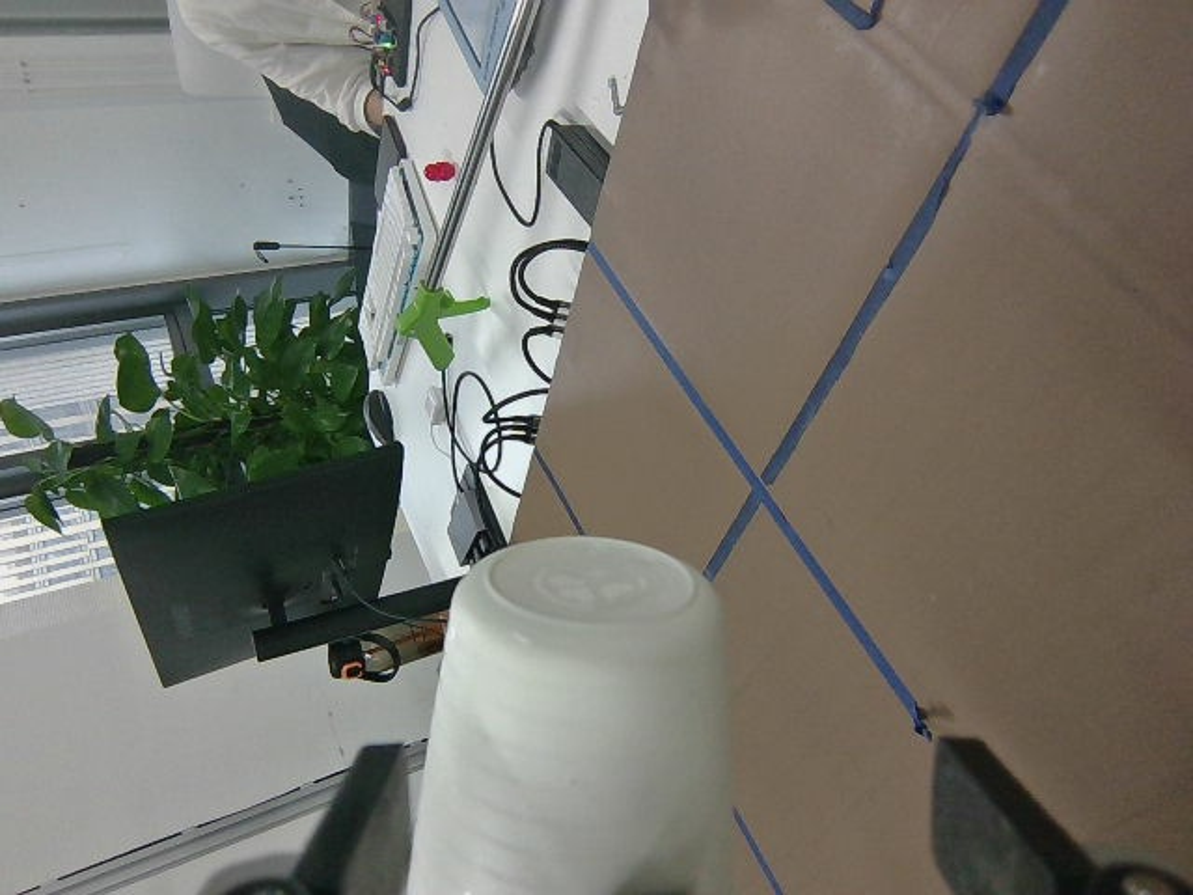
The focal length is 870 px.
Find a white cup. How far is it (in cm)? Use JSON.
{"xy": [578, 772], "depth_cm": 16.0}
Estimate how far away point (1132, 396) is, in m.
0.318
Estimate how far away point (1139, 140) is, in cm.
29.6
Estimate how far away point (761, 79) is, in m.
0.449
